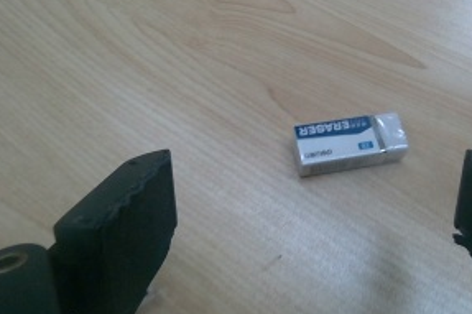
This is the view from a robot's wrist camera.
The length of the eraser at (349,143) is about 1.7 inches.
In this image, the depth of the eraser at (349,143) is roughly 5.5 inches.
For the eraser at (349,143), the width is 0.7 inches.
